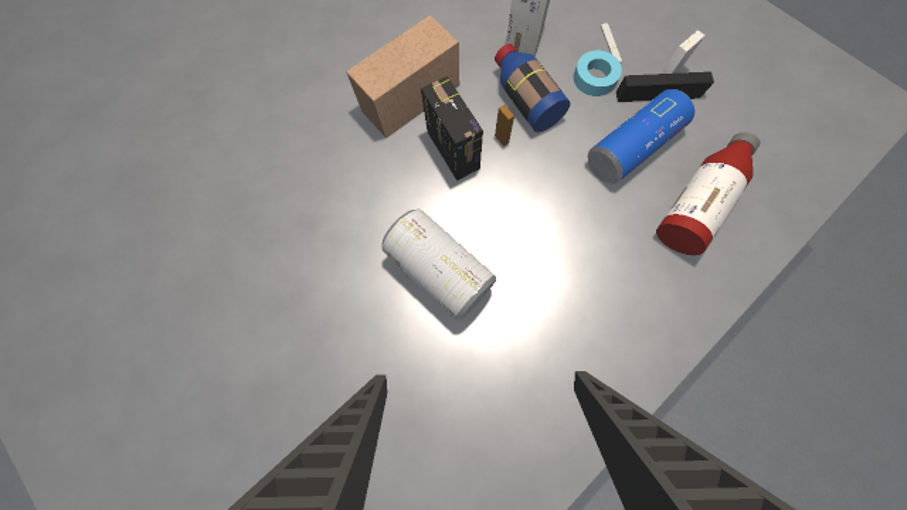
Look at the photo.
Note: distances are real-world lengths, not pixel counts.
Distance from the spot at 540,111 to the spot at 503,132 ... 5.0 cm
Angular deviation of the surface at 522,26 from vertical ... 0 deg
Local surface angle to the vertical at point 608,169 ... 1 deg
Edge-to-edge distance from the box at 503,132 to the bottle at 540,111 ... 2.8 cm
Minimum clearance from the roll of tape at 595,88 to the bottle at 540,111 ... 4.5 cm
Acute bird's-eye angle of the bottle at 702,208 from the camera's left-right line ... 52 deg
